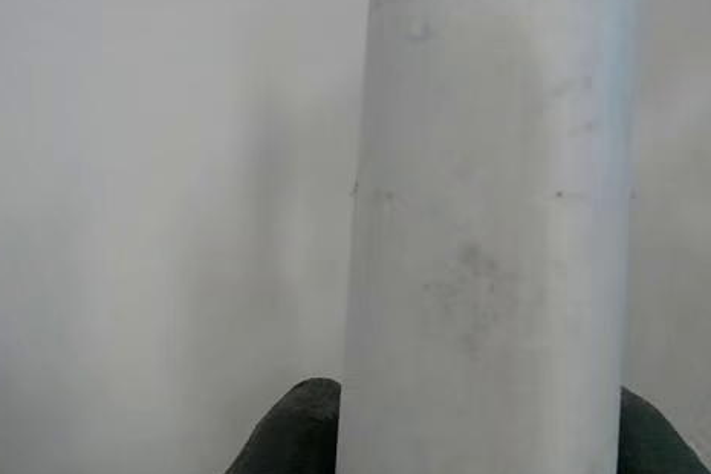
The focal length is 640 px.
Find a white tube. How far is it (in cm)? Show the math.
Pixel: (482, 393)
Endpoints: (349, 325), (621, 340)
Size in pixels = sqrt((621 - 349)^2 + (340 - 325)^2) = 272 px
True size: about 2.7 cm
Distance from the camera = focal length * true size / size in pixels = 640 * 2.7 / 272 = 6.4 cm
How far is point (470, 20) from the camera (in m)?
0.06
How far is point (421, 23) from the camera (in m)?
0.06
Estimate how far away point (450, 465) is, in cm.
5.9
